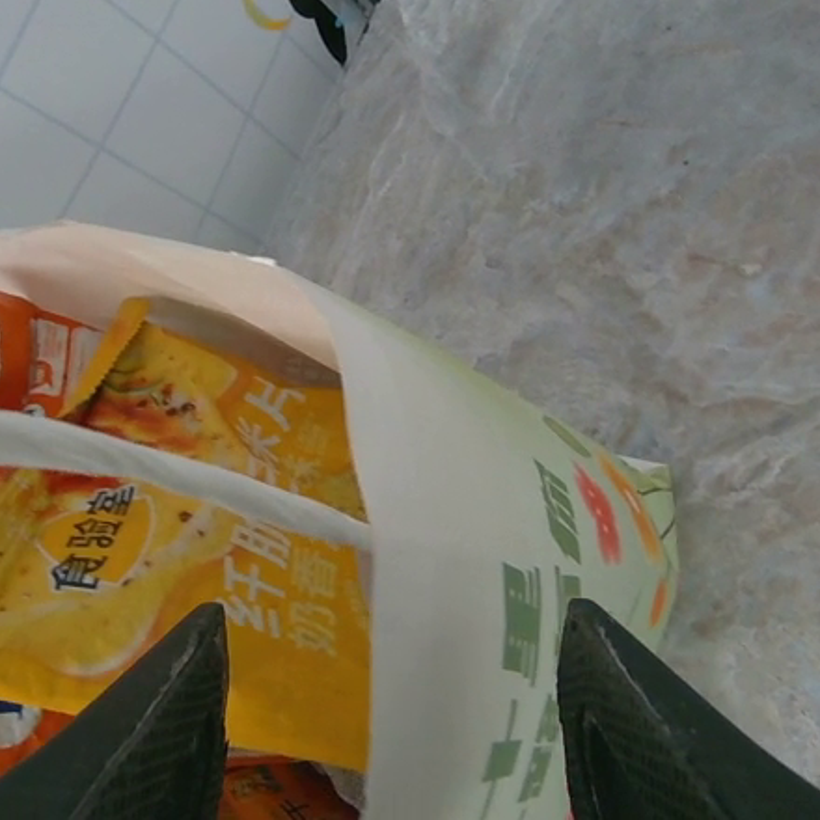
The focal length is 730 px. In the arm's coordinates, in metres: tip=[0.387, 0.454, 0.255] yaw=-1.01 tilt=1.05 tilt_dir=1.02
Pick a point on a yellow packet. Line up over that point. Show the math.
Yellow packet: at (177, 569)
Going straight down, the gripper lands at: (795, 689)
Offset right in the picture ≈ -0.069 m
Offset up in the picture ≈ 0.018 m
Picture right, in the arm's axes = (cos(yaw), sin(yaw)) = (cos(-1.01), sin(-1.01)) = (0.532, -0.847)
Picture up, in the arm's axes = (-sin(yaw), cos(yaw)) = (0.847, 0.532)
Move = offset right × picture right + offset up × picture up = -0.069 × (0.532, -0.847) + 0.018 × (0.847, 0.532) = (-0.021, 0.068) m
New position = tip + move = (0.387, 0.454) + (-0.021, 0.068) = (0.366, 0.522) m
Length of the move = √((-0.021)² + 0.068²) = 0.071 m
Lined up to begin with (within 0.02 m)? 0.071 ≥ 0.02, so no
